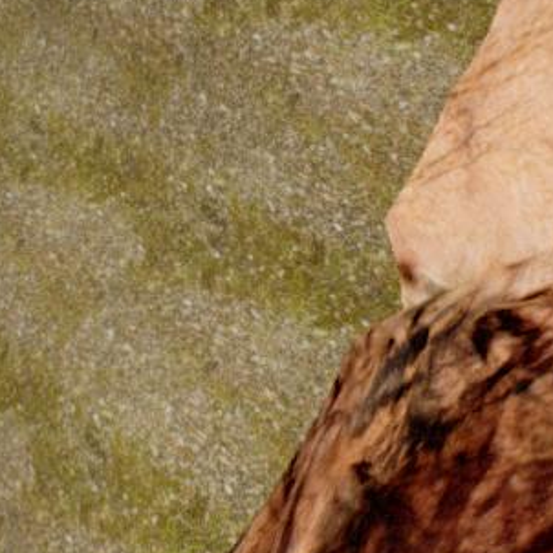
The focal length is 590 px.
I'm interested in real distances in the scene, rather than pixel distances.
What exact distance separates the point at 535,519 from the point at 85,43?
24.8 ft

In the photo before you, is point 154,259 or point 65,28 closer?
point 154,259

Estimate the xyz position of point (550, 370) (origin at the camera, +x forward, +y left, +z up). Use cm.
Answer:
(397, -171, -57)

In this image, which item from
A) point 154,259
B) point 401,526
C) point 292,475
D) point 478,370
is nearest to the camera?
point 401,526

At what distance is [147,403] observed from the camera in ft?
22.1

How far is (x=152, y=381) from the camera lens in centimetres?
678

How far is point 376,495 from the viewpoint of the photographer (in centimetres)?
474

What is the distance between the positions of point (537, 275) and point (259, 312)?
2922mm

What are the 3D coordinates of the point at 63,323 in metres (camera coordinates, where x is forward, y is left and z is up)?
(7.34, 2.75, -0.57)

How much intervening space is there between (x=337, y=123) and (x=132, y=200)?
2827 millimetres

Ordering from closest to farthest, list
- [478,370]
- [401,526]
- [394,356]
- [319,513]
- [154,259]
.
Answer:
[401,526] → [478,370] → [319,513] → [394,356] → [154,259]

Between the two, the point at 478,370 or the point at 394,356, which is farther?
the point at 394,356

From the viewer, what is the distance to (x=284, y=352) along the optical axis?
6618mm

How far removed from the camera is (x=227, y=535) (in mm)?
6437

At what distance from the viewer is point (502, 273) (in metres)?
5.37

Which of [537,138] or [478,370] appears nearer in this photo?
[478,370]

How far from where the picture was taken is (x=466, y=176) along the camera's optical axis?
18.4 ft

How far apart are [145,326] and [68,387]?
1260mm

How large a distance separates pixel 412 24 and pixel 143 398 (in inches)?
198

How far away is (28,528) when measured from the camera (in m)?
7.07

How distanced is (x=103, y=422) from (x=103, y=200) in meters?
2.79

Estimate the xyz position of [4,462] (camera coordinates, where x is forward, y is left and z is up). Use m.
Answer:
(7.43, 3.50, -2.34)

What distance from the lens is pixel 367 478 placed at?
16.1 ft
